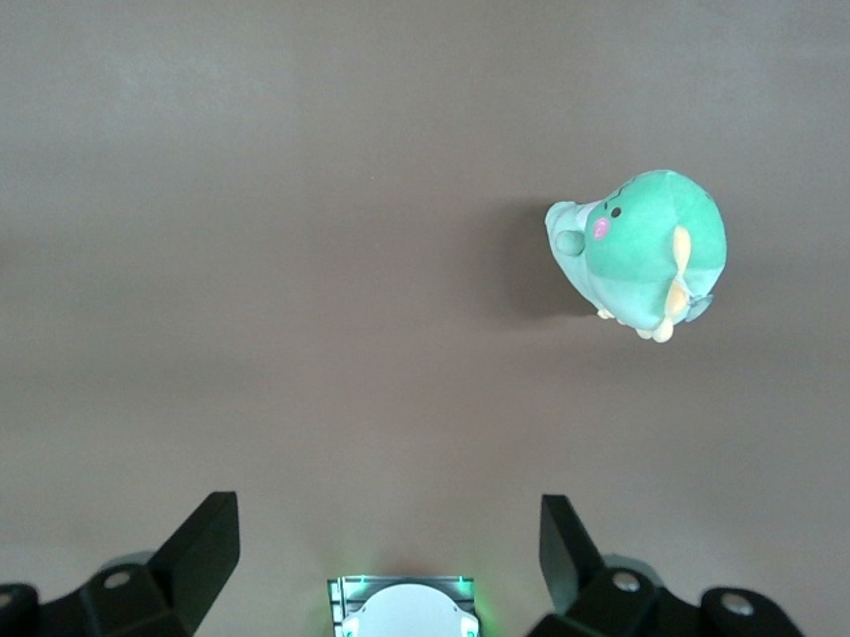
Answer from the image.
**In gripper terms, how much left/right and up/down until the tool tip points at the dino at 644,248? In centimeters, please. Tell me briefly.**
It needs 17.3 cm to the right and 8.7 cm up.

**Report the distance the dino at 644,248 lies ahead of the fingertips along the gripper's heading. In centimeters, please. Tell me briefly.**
Estimated 22.4 cm.

